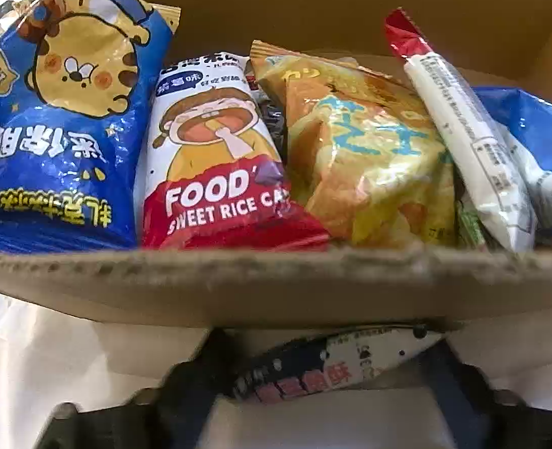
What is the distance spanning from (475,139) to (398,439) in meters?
0.09

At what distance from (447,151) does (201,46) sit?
17.9cm

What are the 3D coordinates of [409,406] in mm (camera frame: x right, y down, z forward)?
(42, 59, 81)

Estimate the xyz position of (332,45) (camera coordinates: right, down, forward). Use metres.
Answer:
(0.032, -0.117, 0.176)

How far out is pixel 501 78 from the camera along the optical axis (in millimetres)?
165

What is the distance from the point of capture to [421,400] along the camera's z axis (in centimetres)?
8.2

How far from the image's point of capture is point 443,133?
0.07 metres

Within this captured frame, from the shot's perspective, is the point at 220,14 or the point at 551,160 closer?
the point at 551,160

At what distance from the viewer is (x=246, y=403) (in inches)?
3.55

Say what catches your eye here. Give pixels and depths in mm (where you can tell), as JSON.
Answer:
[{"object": "cardboard box", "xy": [323, 276]}, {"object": "dark snack packet", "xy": [332, 364], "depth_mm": 80}]

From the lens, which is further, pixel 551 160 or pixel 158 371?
pixel 158 371

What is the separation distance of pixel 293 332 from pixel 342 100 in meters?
0.07

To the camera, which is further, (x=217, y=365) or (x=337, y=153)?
(x=217, y=365)

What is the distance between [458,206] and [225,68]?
8.3 centimetres

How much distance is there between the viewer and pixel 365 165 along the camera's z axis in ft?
0.21

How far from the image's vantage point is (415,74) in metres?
0.08

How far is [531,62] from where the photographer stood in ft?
0.47

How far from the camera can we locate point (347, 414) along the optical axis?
0.08 meters
